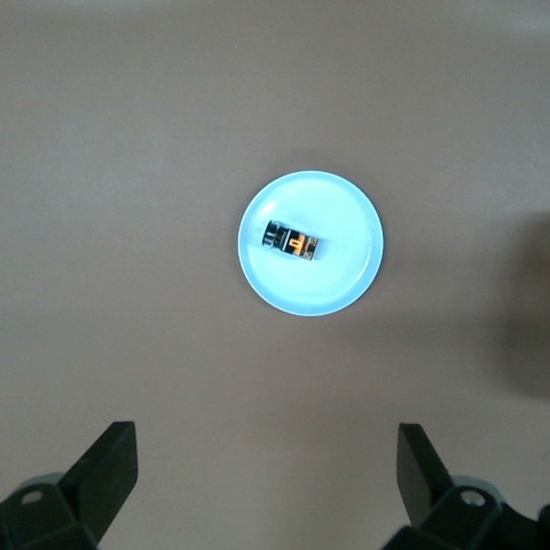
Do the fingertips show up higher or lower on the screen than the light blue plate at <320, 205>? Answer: Lower.
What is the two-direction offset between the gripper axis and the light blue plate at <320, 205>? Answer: Right 4.3 cm, then up 12.2 cm.
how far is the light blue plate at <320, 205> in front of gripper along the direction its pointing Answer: 42.3 cm.
